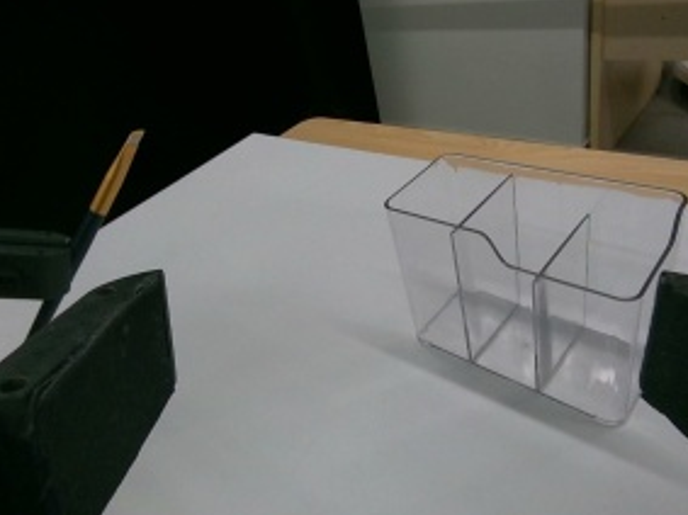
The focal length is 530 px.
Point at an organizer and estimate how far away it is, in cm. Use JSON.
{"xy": [531, 275], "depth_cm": 23.1}
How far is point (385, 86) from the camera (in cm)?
176.9
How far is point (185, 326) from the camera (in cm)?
39.7
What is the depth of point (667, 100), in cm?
175.8
